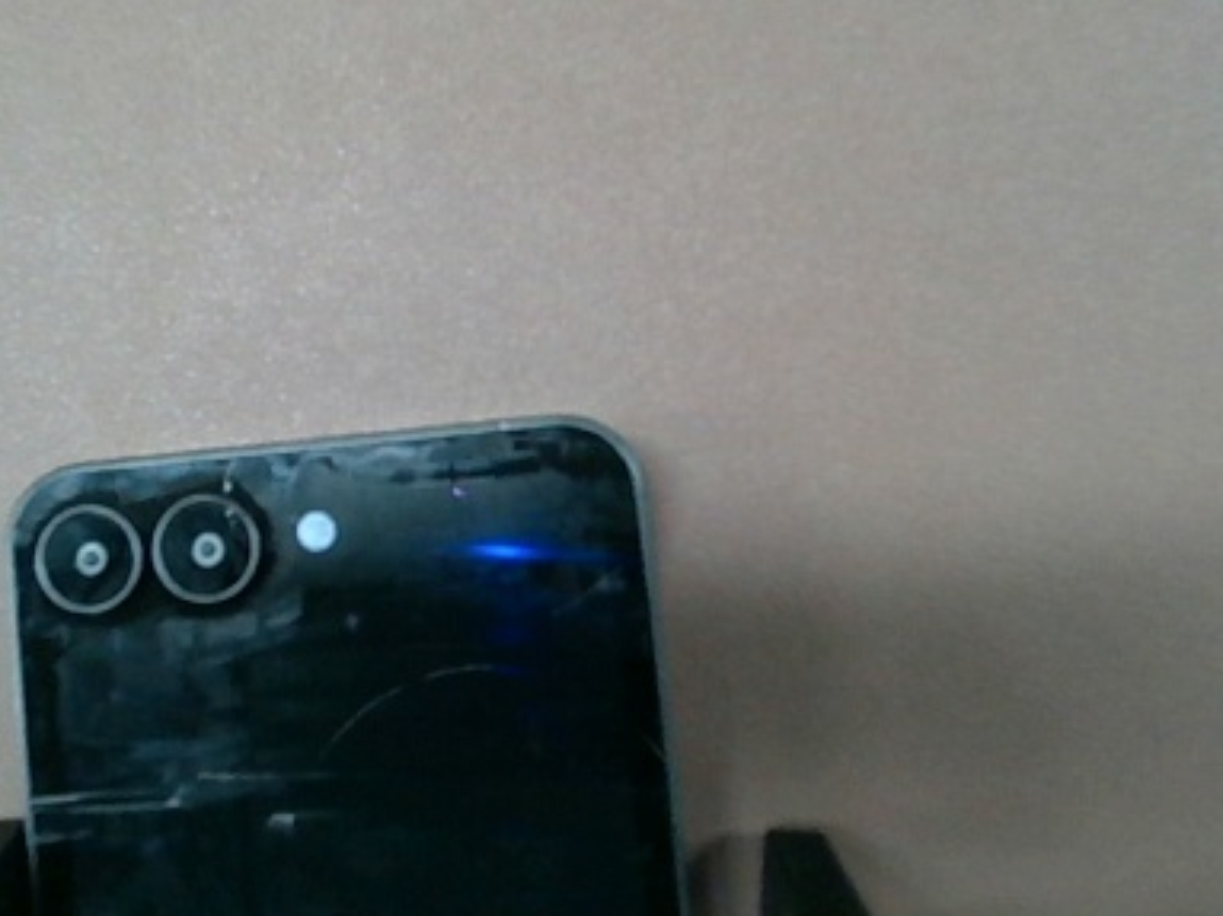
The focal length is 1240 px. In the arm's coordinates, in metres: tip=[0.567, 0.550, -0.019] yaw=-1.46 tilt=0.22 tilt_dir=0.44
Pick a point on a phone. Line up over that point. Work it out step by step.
Phone: pixel (352, 812)
Where the gripper would land: (412, 859)
Offset right in the picture ≈ -0.003 m
Offset up in the picture ≈ 0.013 m
Picture right, in the arm's axes = (cos(yaw), sin(yaw)) = (cos(-1.46), sin(-1.46)) = (0.111, -0.994)
Picture up, in the arm's axes = (-sin(yaw), cos(yaw)) = (0.994, 0.111)
Move = offset right × picture right + offset up × picture up = -0.003 × (0.111, -0.994) + 0.013 × (0.994, 0.111) = (0.013, 0.004) m
Goal = tip + move = (0.567, 0.550) + (0.013, 0.004) = (0.580, 0.554) m
Distance to move = √(0.013² + 0.004²) = 0.014 m
Lined up before the move (within 0.02 m)? 0.014 < 0.02, so yes
